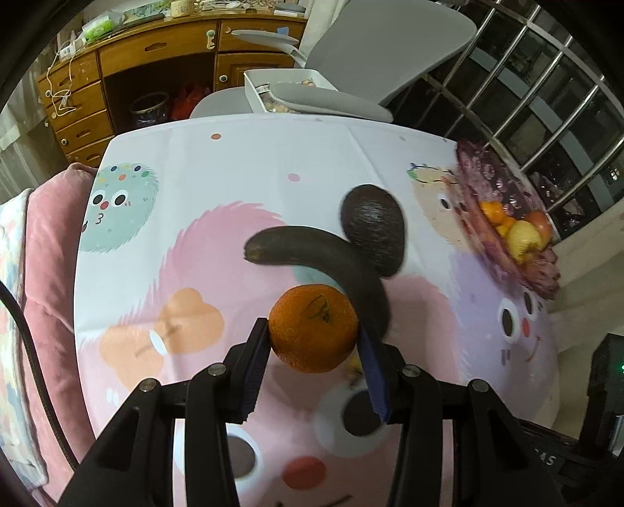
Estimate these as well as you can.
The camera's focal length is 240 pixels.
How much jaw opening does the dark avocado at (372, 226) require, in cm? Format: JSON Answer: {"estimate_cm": 7}
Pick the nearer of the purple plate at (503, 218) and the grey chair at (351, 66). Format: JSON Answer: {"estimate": "purple plate"}
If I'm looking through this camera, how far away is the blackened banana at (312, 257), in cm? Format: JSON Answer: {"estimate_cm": 18}
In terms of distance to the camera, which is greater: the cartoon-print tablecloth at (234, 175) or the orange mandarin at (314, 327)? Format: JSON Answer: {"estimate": "cartoon-print tablecloth"}
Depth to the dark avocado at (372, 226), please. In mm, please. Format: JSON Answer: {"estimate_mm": 181}
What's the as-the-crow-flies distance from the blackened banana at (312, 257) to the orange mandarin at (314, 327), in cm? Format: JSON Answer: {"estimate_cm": 9}
